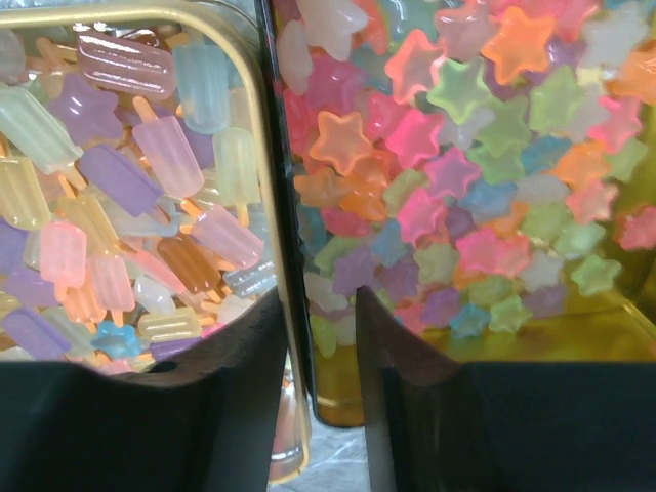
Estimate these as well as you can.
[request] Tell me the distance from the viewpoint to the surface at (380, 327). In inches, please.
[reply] I'd say 4 in.
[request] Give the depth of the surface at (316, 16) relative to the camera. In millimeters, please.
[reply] That's 116 mm.
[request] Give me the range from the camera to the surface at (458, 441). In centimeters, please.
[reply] It's roughly 3 cm from the lens.
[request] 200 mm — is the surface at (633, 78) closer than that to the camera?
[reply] yep
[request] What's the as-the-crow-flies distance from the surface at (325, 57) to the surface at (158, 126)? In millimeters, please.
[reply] ~60 mm
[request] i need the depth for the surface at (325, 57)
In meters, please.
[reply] The camera is 0.12 m from the surface at (325, 57).
